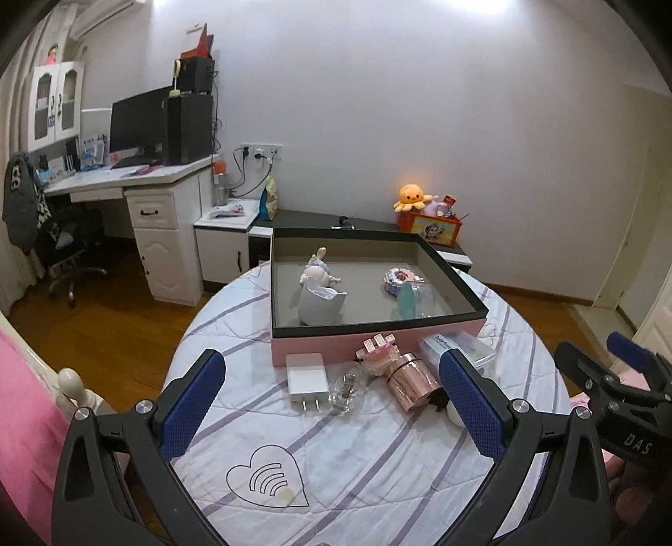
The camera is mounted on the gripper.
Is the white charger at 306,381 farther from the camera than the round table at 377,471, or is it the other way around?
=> The white charger.
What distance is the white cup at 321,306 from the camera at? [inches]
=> ~11.8 inches.
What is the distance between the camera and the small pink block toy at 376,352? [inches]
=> ~9.9 inches.
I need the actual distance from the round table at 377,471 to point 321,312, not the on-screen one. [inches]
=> ~7.4 inches.
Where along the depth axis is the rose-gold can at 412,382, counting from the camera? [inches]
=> ~9.2 inches.
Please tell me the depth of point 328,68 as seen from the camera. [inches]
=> ~41.6 inches.
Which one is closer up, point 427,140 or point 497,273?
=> Point 427,140.
